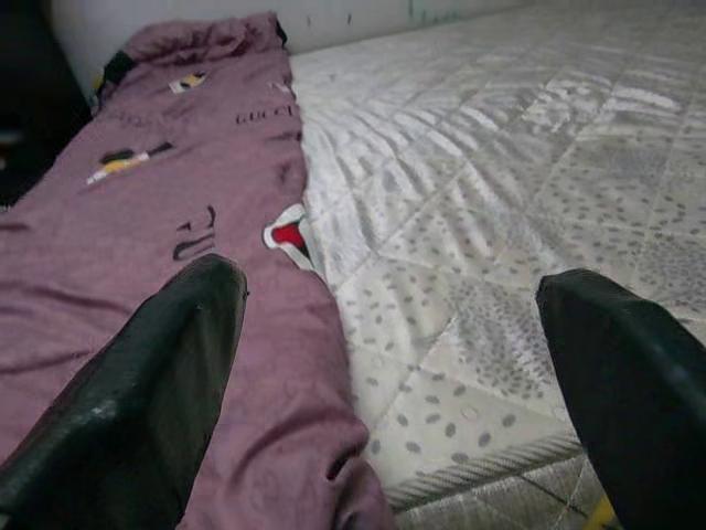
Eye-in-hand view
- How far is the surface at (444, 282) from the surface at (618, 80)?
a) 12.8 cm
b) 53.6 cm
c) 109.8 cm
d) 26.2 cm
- b
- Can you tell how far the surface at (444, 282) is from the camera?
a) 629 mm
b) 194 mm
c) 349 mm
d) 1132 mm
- c
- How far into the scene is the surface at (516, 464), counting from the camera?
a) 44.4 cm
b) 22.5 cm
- b
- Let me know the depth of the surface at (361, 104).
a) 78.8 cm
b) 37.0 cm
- a
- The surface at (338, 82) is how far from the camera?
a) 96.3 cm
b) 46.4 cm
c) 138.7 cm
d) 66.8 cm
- a
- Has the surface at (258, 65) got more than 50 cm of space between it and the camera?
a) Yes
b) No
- a
